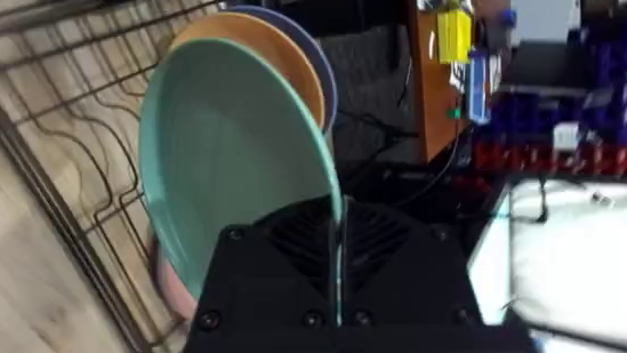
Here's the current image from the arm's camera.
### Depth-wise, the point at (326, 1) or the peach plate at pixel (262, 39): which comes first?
The peach plate at pixel (262, 39)

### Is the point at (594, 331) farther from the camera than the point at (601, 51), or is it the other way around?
The point at (601, 51)

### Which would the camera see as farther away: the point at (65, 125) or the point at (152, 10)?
The point at (152, 10)

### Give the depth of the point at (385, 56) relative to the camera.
Roughly 315.2 cm

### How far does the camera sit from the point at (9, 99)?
Roughly 34.9 cm

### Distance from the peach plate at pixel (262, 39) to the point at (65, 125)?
Roughly 19.5 cm

